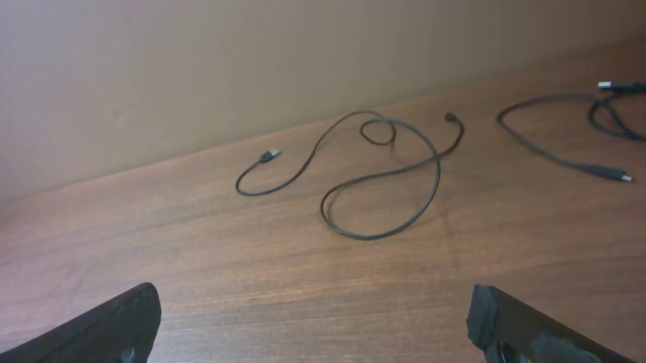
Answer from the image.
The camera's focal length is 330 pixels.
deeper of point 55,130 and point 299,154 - Point 55,130.
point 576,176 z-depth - 12.3 in.
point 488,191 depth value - 13.0 in.
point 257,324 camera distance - 11.0 in.
